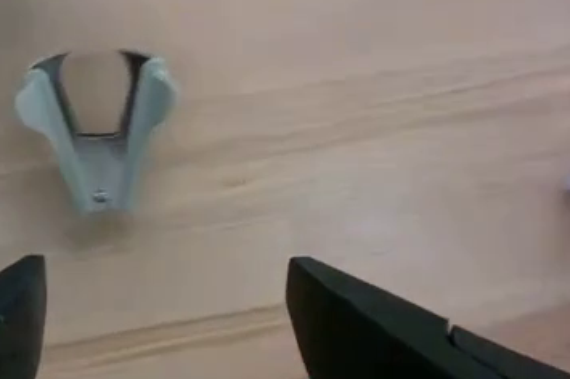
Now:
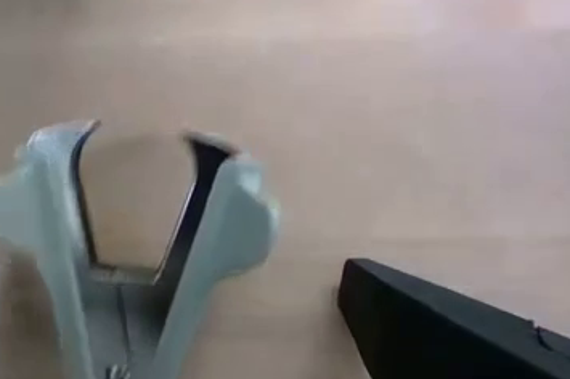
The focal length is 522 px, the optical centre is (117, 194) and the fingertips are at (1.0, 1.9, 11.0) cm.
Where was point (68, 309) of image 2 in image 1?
[68, 163]
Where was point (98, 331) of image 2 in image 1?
[89, 171]
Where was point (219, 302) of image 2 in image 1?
[153, 144]
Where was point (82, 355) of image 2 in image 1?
[81, 188]
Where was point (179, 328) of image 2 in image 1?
[132, 163]
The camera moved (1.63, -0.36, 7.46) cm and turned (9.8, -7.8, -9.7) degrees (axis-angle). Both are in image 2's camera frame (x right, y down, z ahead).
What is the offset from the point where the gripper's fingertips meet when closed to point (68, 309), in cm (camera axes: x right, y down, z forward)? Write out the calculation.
Match in image 1: (68, 163)
Lens distortion: small
Without the rotation = (68, 163) rotated by (-9.8, 7.8, 9.7) degrees = (137, 250)
Shift in x = 137 - 68 = 69 px
Pixels from centre = 137 - 117 = 20 px
Depth = (focal length * move right - pixels from centre * move ahead) / shift = (522 * 1.63 - 20 * 7.46) / 69 = (850.86 - 149.2) / 69 = 701.66 / 69 = 10.2 cm
Right of the camera = (x - centre x) * depth / focal length = (68 - 117) * 10.2 / 522 = -1.0 cm
Down from the camera = (y - centre y) * depth / focal length = (309 - 194) * 10.2 / 522 = 2.2 cm
Offset = (right, down, depth) - fingertips = (-1.0, 2.2, 10.2) - (1.0, 1.9, 11.0) = (-2.0, 0.3, -0.8) cm
Between the fingers? yes
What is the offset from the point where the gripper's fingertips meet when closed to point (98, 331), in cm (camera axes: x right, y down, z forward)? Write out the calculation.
Match in image 1: (89, 171)
Lens distortion: small
Without the rotation = (89, 171) rotated by (-9.8, 7.8, 9.7) degrees = (157, 262)
Shift in y = 262 - 331 = -69 px
Pixels from centre = 262 - 194 = 68 px
Depth = (focal length * move down - pixels from centre * move ahead) / shift = (522 * (-0.36) - 68 * 7.46) / (-69) = (-187.92 - 507.28) / (-69) = -695.2 / (-69) = 10.1 cm
Right of the camera = (x - centre x) * depth / focal length = (98 - 117) * 10.1 / 522 = -0.4 cm
Down from the camera = (y - centre y) * depth / focal length = (331 - 194) * 10.1 / 522 = 2.7 cm
Offset = (right, down, depth) - fingertips = (-0.4, 2.7, 10.1) - (1.0, 1.9, 11.0) = (-1.4, 0.8, -0.9) cm
Between the fingers? yes
